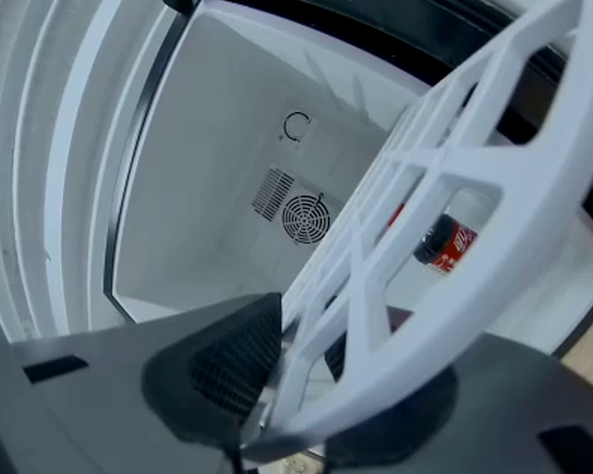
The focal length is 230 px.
Which one is less deep in the scene, point <186, 205> or point <231, 106>?
=> Point <231, 106>
I want to know how far point <137, 228> is from the camera.
=> About 240 mm
Depth of point <141, 213> from the viewer?
=> About 232 mm
